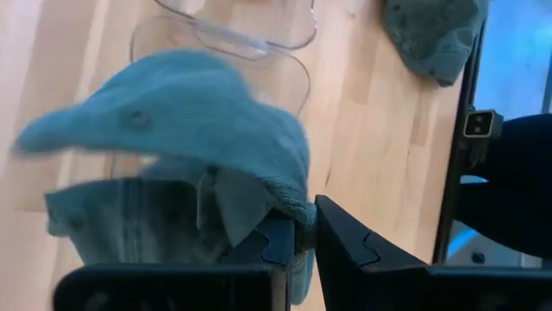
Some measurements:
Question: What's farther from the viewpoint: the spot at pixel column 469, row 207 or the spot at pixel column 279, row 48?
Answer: spot at pixel column 469, row 207

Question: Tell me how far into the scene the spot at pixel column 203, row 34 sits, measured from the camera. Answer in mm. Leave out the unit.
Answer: 361

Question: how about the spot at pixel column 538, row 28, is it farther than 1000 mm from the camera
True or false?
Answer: True.

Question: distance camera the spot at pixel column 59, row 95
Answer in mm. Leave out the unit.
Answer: 314

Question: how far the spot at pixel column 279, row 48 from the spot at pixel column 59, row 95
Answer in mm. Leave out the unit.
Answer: 276

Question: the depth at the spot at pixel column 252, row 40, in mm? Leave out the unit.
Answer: 381

